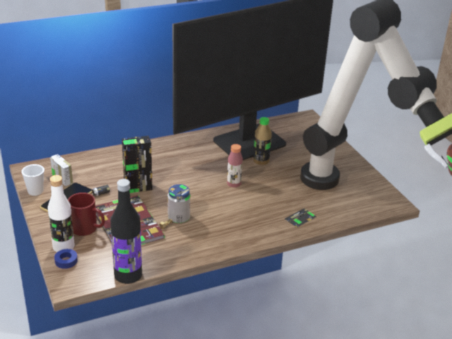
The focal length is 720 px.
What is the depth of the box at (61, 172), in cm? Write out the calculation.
Physical size ≈ 8.5 cm
Edges: (60, 157), (63, 184)
Size in pixels = √((63 - 60)² + (184 - 157)²) = 27 px
Depth = focal length · physical size / size in pixels = 720 · 8.5 / 27 = 226.7 cm
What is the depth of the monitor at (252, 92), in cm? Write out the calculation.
Physical size ≈ 50.6 cm
Edges: (252, 7), (252, 156)
Size in pixels = 156 - 7 = 149 px
Depth = focal length · physical size / size in pixels = 720 · 50.6 / 149 = 244.5 cm
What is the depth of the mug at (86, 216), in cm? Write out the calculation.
Physical size ≈ 12.0 cm
Edges: (83, 193), (90, 234)
Size in pixels = √((90 - 83)² + (234 - 193)²) = 42 px
Depth = focal length · physical size / size in pixels = 720 · 12.0 / 42 = 205.7 cm
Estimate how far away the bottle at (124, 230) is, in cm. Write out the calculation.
Physical size ≈ 7.3 cm
Edges: (110, 232), (139, 230)
Size in pixels = √((139 - 110)² + (232 - 230)²) = 29 px
Depth = focal length · physical size / size in pixels = 720 · 7.3 / 29 = 181.2 cm
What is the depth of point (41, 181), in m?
2.197
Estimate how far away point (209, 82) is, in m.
2.284
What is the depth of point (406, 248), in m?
3.519
